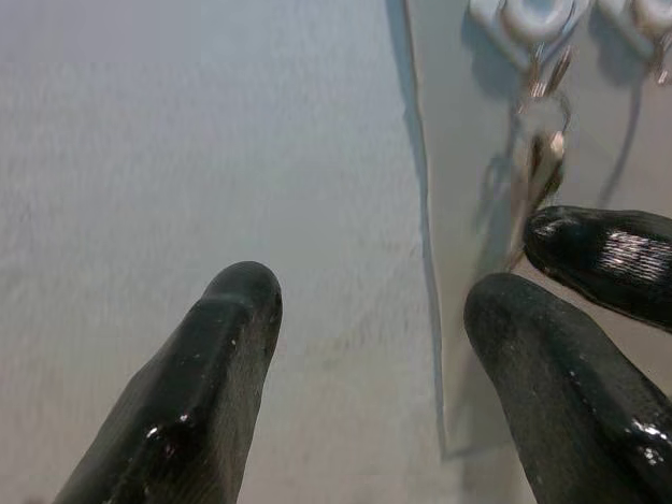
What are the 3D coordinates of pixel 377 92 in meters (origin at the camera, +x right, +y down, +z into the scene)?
(0.018, -0.069, 0.189)

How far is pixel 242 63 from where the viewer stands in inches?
6.99

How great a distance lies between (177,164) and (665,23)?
22.7 cm

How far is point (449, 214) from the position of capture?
20.1 cm

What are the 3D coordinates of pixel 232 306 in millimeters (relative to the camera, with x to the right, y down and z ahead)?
(-18, 10, 77)

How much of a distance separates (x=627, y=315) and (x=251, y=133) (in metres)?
0.149

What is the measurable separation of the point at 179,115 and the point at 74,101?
0.125 ft

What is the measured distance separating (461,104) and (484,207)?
4.8cm

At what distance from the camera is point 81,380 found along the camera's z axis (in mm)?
185

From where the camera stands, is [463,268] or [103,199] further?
[463,268]

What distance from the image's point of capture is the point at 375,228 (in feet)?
0.651

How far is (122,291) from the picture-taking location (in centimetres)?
18.1

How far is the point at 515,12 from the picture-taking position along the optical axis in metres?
0.183

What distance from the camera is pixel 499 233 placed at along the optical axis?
20.6 cm

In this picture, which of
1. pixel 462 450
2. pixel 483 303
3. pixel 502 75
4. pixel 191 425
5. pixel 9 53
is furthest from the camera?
pixel 462 450

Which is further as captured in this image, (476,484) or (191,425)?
(476,484)

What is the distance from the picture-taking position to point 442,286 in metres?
0.207

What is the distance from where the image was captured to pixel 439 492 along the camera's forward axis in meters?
0.230

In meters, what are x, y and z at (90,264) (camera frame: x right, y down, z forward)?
(-0.099, 0.005, 0.178)

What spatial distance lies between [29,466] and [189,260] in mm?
112

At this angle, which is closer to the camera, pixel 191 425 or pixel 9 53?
pixel 191 425

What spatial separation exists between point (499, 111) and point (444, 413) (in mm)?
149

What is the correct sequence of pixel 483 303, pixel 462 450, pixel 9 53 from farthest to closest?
pixel 462 450 > pixel 9 53 > pixel 483 303
